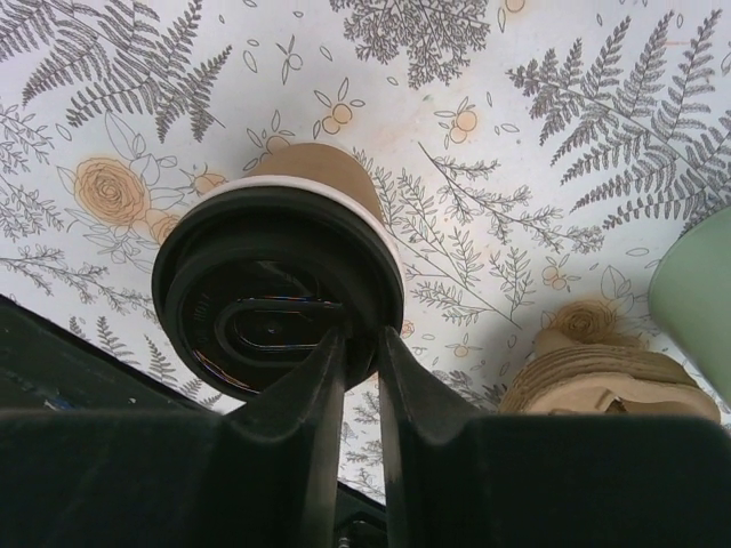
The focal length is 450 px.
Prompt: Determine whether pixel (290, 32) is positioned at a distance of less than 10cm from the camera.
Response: No

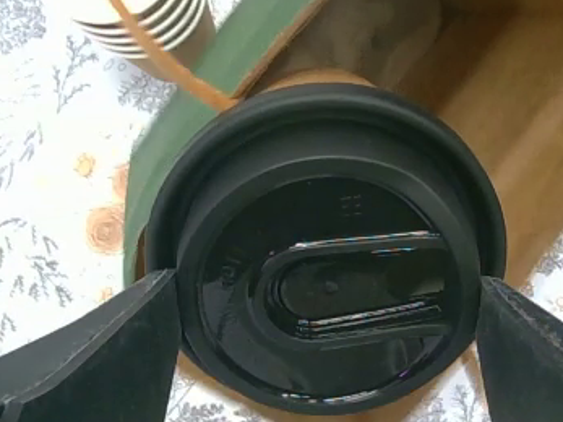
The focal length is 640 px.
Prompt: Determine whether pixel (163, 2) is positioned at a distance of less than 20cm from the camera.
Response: No

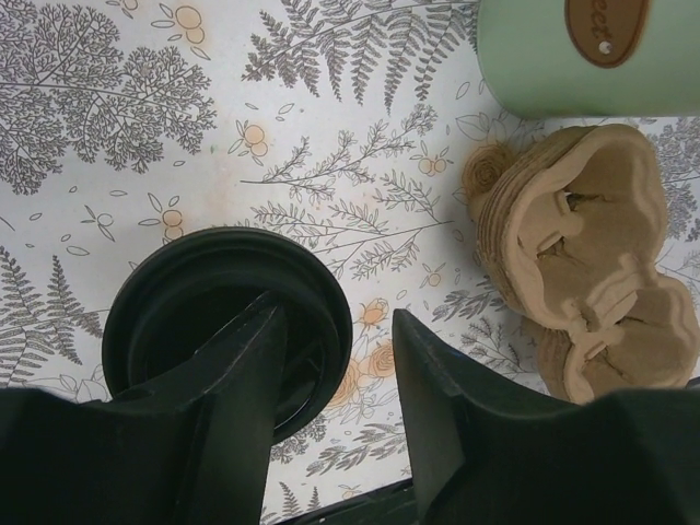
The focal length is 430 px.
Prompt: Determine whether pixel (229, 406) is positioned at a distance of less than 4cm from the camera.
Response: No

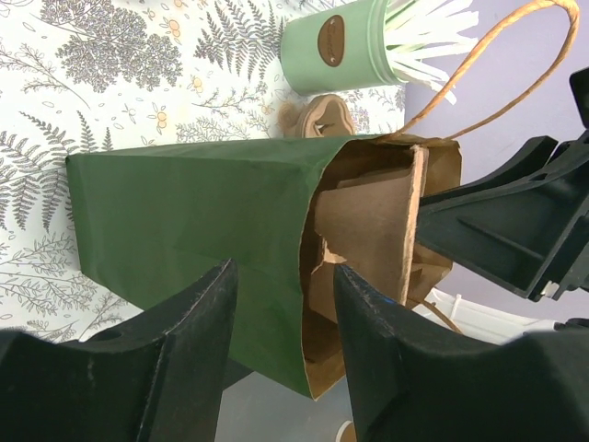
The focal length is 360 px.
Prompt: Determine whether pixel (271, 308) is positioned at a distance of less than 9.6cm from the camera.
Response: No

